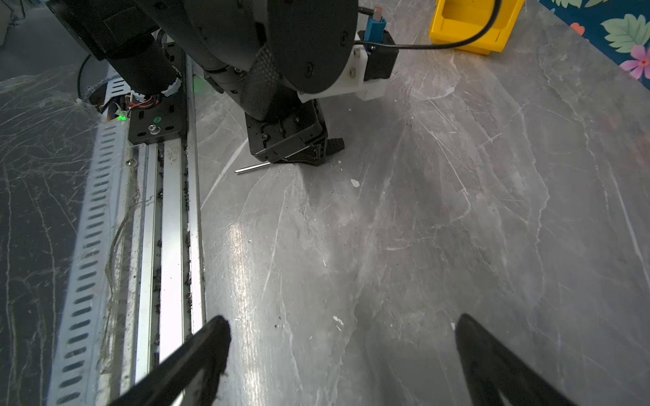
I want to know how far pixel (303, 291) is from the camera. 9.5in
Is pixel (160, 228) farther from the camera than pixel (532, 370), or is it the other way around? Pixel (160, 228)
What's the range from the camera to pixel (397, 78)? 15.1in
